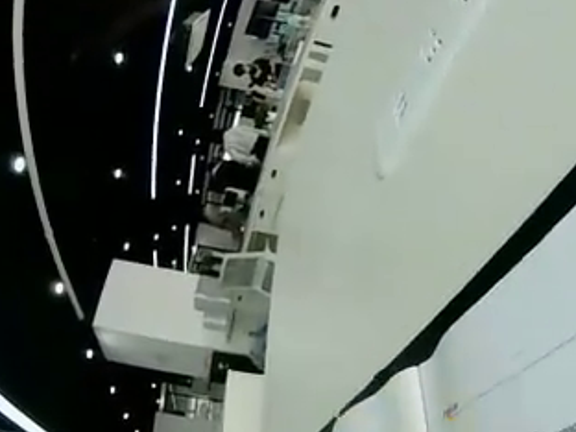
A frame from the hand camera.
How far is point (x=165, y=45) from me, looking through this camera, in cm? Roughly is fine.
466 cm.

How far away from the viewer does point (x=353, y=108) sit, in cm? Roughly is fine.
37 cm.

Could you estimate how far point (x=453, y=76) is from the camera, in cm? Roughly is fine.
16 cm.

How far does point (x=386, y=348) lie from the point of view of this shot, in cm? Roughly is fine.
16 cm.

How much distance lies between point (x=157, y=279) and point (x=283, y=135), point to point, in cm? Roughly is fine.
271 cm.

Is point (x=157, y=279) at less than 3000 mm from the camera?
No.

